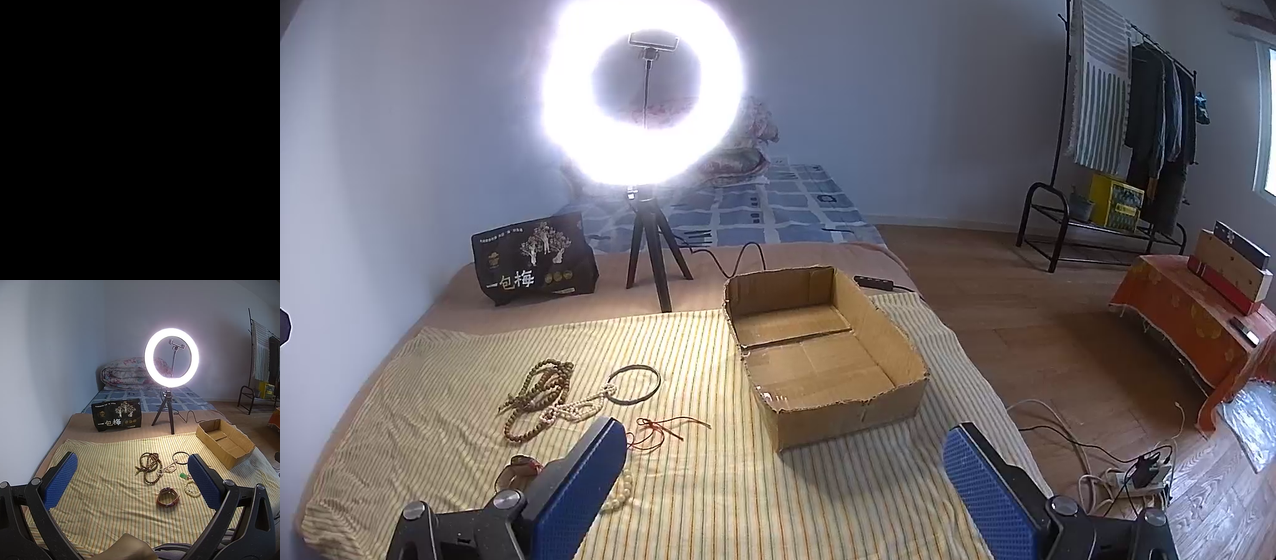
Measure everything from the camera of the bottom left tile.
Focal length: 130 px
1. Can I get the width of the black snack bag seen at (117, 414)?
125 mm
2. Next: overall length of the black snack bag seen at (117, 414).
239 mm
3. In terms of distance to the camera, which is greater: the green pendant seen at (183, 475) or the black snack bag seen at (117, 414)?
the black snack bag
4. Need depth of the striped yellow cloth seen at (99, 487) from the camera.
358 mm
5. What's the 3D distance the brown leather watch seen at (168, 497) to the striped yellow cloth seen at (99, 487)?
208 mm
